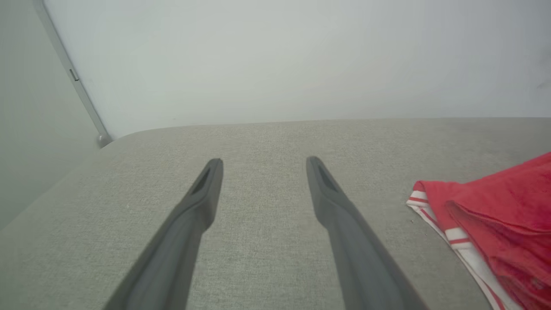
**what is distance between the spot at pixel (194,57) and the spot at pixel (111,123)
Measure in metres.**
0.437 metres

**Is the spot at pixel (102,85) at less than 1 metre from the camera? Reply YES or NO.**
YES

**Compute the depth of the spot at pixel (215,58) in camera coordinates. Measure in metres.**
0.602 metres

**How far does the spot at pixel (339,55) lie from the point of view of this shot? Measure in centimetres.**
57.4 centimetres

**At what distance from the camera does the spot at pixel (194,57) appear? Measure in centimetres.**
60.3 centimetres

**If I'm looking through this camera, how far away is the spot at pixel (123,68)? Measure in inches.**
25.0 inches

